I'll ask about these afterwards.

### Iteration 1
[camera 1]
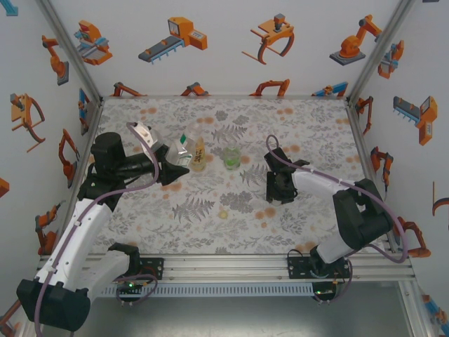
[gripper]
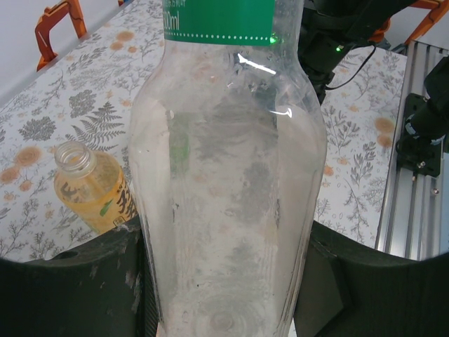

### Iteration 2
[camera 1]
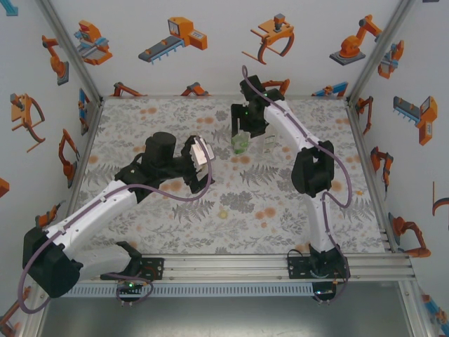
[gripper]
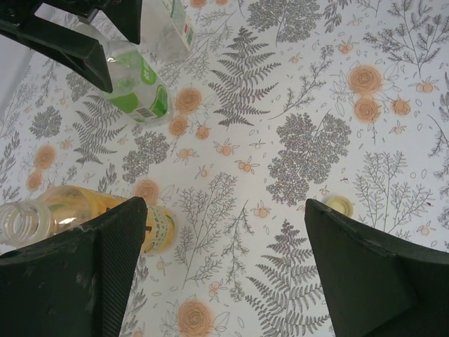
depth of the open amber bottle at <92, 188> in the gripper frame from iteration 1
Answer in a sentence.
The distance from the camera to the open amber bottle at <92, 188> in the gripper frame from iteration 1 comes out to 0.247 m.

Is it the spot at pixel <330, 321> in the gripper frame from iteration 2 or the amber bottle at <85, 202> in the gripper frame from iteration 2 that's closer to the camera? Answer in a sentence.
Depth-wise, of the spot at pixel <330, 321> in the gripper frame from iteration 2 and the amber bottle at <85, 202> in the gripper frame from iteration 2, the nearer is the amber bottle at <85, 202> in the gripper frame from iteration 2.

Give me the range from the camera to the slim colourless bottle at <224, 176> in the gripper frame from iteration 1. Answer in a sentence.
The camera sees the slim colourless bottle at <224, 176> in the gripper frame from iteration 1 at a depth of 0.073 m.

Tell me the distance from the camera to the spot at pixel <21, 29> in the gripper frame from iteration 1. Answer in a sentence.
The estimated depth of the spot at pixel <21, 29> in the gripper frame from iteration 1 from the camera is 0.541 m.

